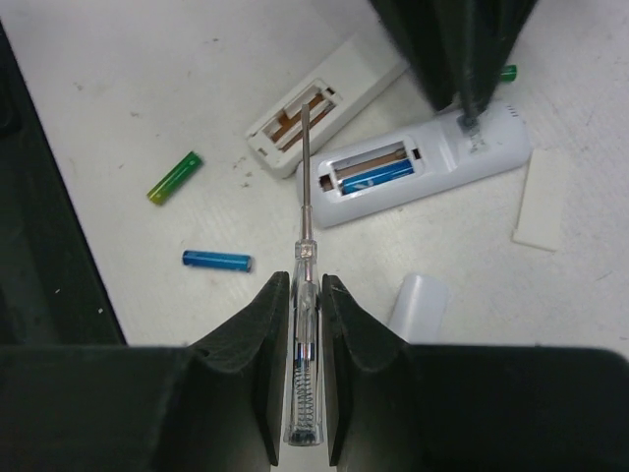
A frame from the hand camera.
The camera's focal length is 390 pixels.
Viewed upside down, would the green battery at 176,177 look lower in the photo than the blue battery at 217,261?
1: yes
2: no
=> 1: yes
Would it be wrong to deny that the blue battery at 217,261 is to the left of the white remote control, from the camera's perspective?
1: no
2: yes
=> 2: yes
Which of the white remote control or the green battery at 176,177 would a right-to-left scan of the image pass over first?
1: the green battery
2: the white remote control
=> 2: the white remote control
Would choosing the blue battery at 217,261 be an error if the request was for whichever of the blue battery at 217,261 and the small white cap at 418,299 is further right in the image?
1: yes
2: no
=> 1: yes
